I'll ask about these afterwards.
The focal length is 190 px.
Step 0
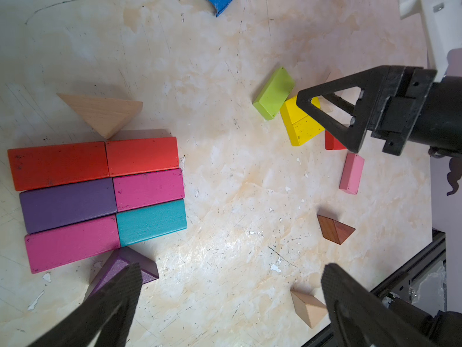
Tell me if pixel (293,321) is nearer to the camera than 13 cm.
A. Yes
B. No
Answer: B. No
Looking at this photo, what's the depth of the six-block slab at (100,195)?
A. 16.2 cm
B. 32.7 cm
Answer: A. 16.2 cm
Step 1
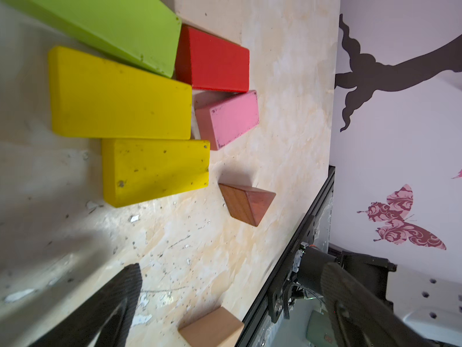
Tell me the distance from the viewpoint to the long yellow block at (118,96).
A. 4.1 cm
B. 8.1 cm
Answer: B. 8.1 cm
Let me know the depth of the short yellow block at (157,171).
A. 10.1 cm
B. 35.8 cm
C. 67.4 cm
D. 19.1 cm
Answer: A. 10.1 cm
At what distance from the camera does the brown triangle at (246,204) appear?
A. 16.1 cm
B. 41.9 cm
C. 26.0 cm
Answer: A. 16.1 cm
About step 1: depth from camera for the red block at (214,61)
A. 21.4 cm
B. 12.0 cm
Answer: B. 12.0 cm
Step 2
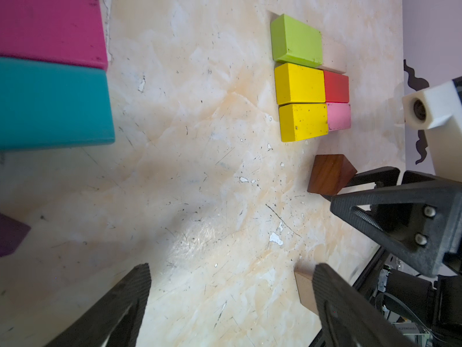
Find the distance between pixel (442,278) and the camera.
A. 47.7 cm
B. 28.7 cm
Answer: B. 28.7 cm
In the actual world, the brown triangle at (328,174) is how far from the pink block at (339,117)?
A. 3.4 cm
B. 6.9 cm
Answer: B. 6.9 cm
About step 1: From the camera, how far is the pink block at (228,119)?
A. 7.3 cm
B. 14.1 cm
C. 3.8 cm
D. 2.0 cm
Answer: B. 14.1 cm
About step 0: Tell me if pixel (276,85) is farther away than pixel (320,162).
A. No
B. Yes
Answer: A. No
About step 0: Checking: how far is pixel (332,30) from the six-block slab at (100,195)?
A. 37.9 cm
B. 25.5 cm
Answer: A. 37.9 cm
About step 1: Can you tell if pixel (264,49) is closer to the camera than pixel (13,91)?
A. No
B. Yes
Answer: A. No
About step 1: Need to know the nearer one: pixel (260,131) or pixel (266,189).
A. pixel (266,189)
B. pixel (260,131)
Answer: B. pixel (260,131)
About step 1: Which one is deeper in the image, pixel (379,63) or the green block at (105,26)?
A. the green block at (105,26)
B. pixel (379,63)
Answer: B. pixel (379,63)
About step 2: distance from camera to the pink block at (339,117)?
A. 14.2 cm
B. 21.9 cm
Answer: B. 21.9 cm
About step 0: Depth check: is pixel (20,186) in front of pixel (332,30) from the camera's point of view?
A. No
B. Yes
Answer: B. Yes
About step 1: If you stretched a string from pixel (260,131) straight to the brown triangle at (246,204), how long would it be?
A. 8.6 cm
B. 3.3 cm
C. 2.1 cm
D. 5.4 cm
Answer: A. 8.6 cm
